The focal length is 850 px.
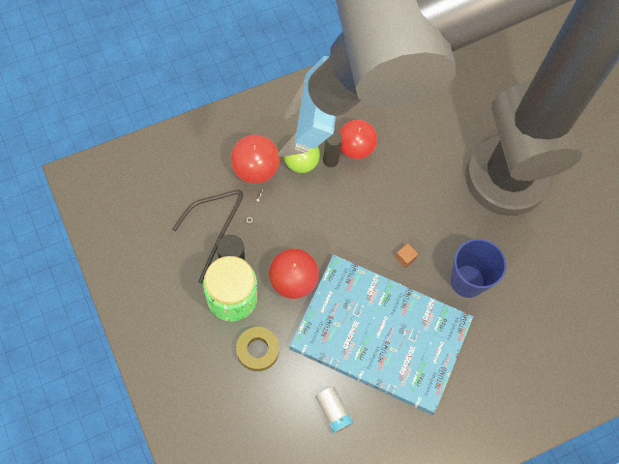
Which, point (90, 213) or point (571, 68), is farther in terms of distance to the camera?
point (90, 213)

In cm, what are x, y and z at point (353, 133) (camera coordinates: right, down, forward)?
(7.2, -16.0, 138.8)

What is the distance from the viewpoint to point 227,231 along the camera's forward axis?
1381 millimetres

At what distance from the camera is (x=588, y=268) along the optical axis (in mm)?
1384

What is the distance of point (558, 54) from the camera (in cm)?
105.9

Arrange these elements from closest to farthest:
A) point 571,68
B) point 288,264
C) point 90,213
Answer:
1. point 571,68
2. point 288,264
3. point 90,213

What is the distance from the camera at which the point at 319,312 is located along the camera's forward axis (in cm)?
131.5

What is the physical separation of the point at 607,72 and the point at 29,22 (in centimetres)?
199.5

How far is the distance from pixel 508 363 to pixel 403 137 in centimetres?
41.6

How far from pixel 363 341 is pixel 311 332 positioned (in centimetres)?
8.0

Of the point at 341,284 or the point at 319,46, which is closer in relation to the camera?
the point at 341,284

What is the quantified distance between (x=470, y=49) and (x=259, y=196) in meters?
0.472

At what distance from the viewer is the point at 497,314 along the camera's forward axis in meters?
1.350

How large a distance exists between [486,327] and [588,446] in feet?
3.428

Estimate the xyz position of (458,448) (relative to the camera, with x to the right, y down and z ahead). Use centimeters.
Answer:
(22.3, 32.3, 127.4)

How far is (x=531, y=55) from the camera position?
1524 millimetres

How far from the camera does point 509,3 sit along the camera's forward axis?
84.6 cm

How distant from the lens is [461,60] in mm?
1514

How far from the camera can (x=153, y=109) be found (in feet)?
8.181

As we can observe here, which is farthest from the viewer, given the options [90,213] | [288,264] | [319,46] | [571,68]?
[319,46]

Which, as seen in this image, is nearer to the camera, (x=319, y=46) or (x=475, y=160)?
(x=475, y=160)

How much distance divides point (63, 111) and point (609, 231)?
1.654 m

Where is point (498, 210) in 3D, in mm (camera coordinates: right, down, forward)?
(309, -36, 1395)
